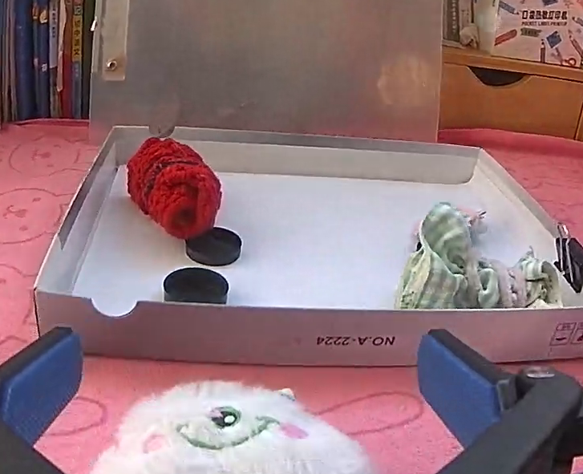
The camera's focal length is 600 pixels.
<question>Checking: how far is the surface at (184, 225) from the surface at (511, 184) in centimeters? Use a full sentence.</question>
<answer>From the surface at (184, 225) to the surface at (511, 184) it is 24.5 centimetres.</answer>
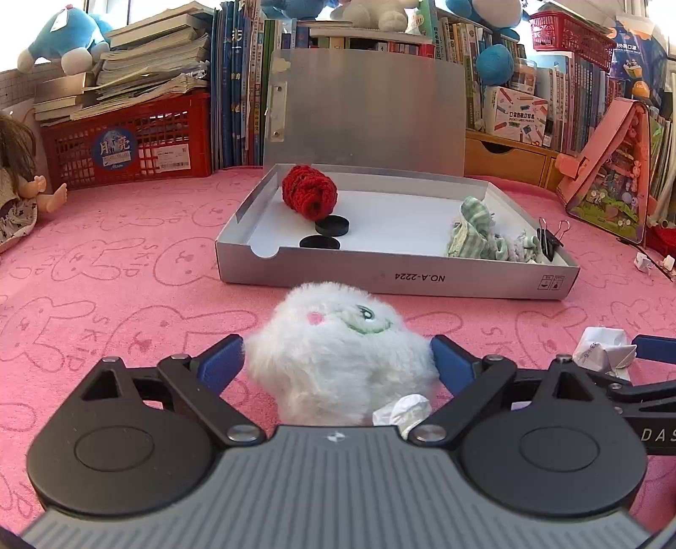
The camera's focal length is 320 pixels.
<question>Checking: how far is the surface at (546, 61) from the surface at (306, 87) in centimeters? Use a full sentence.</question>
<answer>From the surface at (546, 61) to the surface at (306, 87) it is 52.5 centimetres.</answer>
